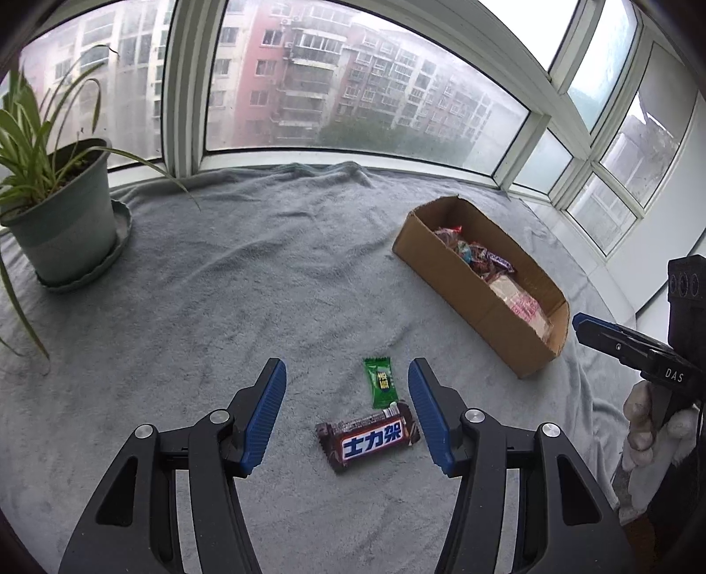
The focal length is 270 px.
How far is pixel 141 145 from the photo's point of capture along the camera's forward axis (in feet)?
0.904

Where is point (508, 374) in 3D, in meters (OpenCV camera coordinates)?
(0.196, 0.098, 0.281)

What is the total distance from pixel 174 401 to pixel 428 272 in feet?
0.990

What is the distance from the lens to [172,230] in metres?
0.267

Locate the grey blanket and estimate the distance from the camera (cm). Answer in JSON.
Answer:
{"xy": [265, 274], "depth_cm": 27.0}

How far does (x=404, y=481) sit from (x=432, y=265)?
0.237 m

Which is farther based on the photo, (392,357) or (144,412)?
(392,357)

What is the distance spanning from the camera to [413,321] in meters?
0.288

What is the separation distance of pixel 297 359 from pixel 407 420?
0.106m

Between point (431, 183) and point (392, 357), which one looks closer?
point (392, 357)

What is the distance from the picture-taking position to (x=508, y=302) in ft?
0.942

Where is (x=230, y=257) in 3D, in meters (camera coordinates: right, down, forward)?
(-0.122, -0.038, 0.263)

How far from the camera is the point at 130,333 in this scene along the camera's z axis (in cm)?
18.2

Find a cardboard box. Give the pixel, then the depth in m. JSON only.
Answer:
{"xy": [458, 283], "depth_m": 0.297}

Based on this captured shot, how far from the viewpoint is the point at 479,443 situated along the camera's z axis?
6.1cm

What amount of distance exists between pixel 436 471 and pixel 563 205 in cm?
154.4

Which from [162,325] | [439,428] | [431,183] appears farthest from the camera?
[431,183]

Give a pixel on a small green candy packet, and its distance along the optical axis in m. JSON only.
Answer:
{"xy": [380, 382], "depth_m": 0.227}

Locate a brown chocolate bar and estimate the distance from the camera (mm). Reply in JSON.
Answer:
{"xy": [368, 438], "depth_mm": 179}

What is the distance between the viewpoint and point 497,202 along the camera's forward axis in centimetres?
67.1

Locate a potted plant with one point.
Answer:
[66,221]

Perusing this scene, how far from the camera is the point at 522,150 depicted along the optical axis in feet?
2.100
